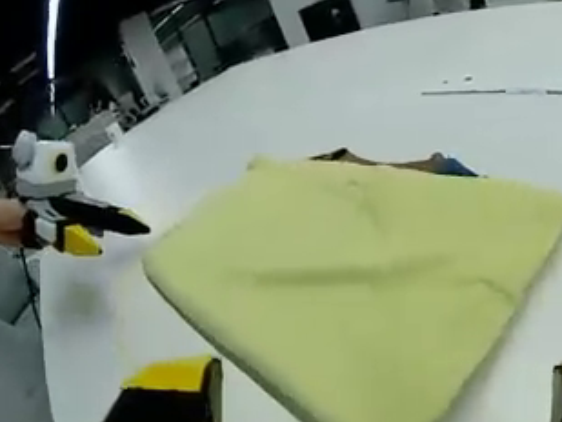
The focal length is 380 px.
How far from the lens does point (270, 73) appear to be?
1.073 metres

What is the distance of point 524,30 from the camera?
20.44 inches

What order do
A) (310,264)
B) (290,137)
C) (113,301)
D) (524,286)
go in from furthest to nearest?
(290,137), (113,301), (310,264), (524,286)

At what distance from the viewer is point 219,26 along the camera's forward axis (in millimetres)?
4954

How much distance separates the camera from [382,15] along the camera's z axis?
255.0 centimetres

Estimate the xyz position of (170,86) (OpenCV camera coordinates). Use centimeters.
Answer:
(-180.6, -186.5, 561.9)

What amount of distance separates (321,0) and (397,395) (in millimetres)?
2909

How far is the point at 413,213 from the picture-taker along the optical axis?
244 millimetres

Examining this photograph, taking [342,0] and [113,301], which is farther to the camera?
[342,0]

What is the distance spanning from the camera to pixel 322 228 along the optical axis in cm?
28.1

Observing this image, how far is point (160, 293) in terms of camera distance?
34.4 cm

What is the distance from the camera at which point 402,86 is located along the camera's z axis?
51.5cm

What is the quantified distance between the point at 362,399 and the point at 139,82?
19.835 ft

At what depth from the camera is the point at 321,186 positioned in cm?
33.4

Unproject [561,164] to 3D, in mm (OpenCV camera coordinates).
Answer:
(211, -34, 235)

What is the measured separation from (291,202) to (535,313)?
0.219 meters

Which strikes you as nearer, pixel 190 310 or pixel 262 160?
pixel 190 310

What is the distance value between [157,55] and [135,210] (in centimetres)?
564.5

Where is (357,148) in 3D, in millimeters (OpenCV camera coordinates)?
(84, -69, 414)

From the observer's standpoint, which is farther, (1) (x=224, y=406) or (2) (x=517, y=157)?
(2) (x=517, y=157)

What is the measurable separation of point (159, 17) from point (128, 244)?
5.923 meters

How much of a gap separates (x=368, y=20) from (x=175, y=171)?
7.802 feet

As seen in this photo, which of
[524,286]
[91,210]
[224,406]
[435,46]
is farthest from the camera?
[435,46]
